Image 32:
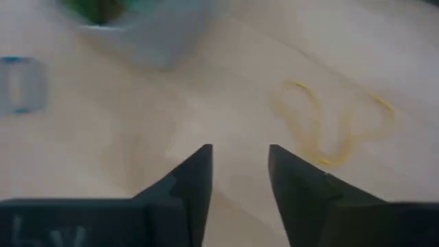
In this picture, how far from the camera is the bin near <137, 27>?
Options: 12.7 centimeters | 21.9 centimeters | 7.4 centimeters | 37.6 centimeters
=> 21.9 centimeters
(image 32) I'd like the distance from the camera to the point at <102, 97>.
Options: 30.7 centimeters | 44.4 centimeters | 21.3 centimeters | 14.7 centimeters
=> 21.3 centimeters
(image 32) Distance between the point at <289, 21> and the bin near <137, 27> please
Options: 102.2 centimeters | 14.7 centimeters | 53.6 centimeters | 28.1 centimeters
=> 14.7 centimeters
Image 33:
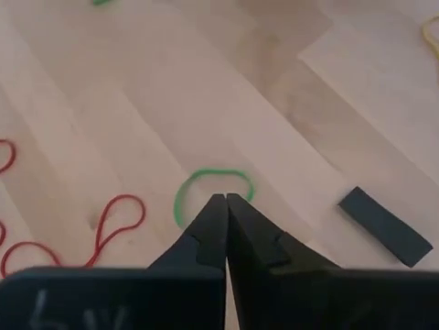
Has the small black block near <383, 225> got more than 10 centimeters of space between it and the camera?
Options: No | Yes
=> Yes
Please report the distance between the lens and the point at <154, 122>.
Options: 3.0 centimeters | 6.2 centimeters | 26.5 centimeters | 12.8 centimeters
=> 26.5 centimeters
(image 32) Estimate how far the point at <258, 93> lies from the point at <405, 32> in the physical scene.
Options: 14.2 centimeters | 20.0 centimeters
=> 14.2 centimeters
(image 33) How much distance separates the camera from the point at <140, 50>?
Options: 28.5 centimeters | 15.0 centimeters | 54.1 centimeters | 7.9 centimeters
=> 28.5 centimeters
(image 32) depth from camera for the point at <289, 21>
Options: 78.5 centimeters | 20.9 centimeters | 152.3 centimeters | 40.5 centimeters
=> 20.9 centimeters
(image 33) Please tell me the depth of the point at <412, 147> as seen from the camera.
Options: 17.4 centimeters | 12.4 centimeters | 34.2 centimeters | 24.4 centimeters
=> 24.4 centimeters
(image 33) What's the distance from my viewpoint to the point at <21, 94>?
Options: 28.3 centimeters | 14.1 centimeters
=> 28.3 centimeters
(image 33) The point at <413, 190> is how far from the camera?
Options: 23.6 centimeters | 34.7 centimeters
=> 23.6 centimeters
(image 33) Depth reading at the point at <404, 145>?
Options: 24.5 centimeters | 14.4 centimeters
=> 24.5 centimeters
